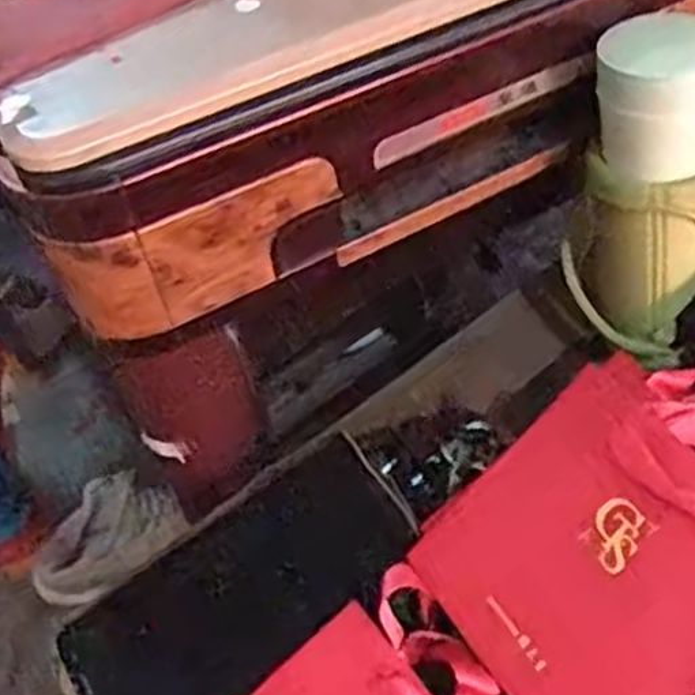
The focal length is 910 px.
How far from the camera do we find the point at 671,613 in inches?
15.92

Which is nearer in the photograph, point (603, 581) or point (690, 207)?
point (603, 581)

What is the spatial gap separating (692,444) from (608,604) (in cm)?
8.3

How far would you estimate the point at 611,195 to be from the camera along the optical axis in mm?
501

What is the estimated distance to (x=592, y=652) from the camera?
419 millimetres

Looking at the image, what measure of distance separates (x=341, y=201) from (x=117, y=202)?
0.118 meters

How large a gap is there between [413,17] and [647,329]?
24.7cm

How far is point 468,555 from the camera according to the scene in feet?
1.500

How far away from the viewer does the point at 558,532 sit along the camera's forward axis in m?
0.440

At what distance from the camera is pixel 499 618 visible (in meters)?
0.442

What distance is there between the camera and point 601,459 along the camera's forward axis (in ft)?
1.432

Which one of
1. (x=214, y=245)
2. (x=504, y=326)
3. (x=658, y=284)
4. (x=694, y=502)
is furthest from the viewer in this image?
(x=504, y=326)

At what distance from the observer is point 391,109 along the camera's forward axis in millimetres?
447

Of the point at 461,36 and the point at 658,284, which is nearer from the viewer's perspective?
the point at 461,36

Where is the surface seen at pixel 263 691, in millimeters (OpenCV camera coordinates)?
(-40, 165, 461)

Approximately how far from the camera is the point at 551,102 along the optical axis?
0.499 meters

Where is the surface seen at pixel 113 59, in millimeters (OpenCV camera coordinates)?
(-110, -136, 423)

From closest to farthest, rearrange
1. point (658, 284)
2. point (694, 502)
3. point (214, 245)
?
point (694, 502)
point (214, 245)
point (658, 284)

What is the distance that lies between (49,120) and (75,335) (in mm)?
958

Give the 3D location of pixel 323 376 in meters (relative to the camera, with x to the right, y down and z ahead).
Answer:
(-0.027, 0.033, 1.081)

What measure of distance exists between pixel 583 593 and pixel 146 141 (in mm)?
286

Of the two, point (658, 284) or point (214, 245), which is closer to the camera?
point (214, 245)

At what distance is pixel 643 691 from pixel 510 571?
0.256 feet
